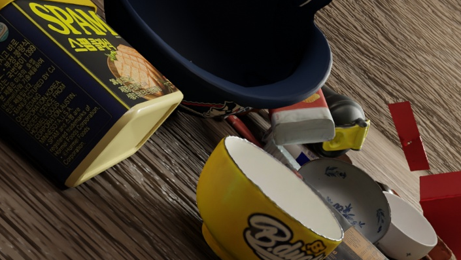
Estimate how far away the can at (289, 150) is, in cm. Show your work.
Edge pixels: (268, 128), (318, 158)
Real span: about 8.3 cm
Span in the image = sqrt((318 - 268)^2 + (158 - 128)^2) = 58 px
Focal length: about 600 px
Distance = focal length * real span / span in the image = 600 * 8.3 / 58 = 85.9 cm
